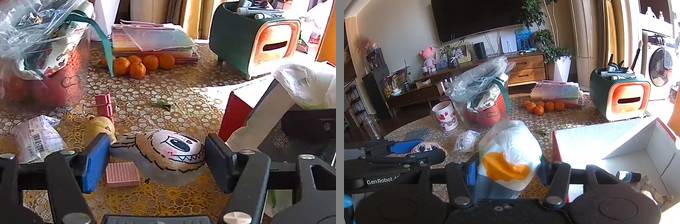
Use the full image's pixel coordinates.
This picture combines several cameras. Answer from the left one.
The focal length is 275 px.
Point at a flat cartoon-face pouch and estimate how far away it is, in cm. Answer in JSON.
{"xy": [168, 155], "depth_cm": 12.6}
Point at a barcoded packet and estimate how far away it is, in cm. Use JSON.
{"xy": [38, 141], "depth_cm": 33.2}
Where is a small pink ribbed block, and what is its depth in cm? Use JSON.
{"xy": [123, 176], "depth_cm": 34.3}
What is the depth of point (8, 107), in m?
0.44
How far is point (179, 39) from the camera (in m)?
0.66
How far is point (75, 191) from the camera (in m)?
0.07
